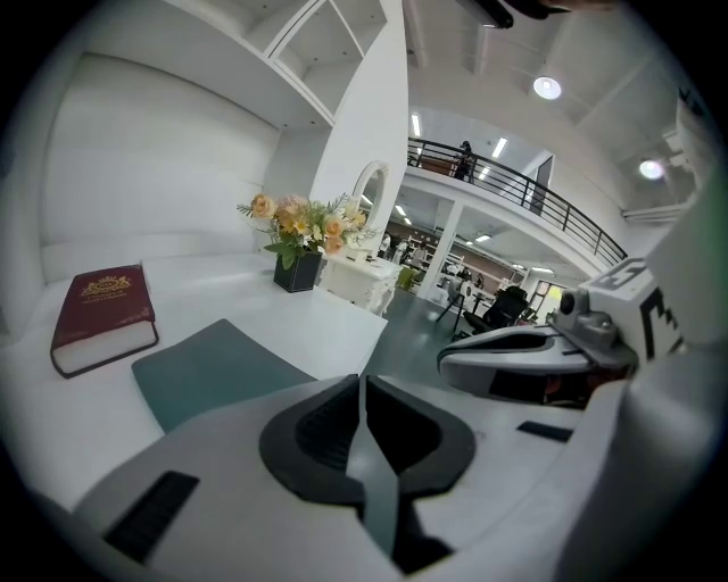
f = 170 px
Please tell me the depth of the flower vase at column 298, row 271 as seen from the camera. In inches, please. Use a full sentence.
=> Relative to the camera, the flower vase at column 298, row 271 sits at a depth of 17.2in.
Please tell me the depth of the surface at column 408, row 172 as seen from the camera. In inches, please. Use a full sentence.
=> Relative to the camera, the surface at column 408, row 172 sits at a depth of 137.3in.
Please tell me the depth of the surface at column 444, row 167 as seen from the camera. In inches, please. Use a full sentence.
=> Relative to the camera, the surface at column 444, row 167 sits at a depth of 132.6in.
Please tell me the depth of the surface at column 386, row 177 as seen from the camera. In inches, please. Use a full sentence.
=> Relative to the camera, the surface at column 386, row 177 sits at a depth of 55.9in.
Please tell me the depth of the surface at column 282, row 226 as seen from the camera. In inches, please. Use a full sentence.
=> Relative to the camera, the surface at column 282, row 226 sits at a depth of 11.3in.
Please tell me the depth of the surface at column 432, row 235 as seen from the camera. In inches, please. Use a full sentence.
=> Relative to the camera, the surface at column 432, row 235 sits at a depth of 180.9in.
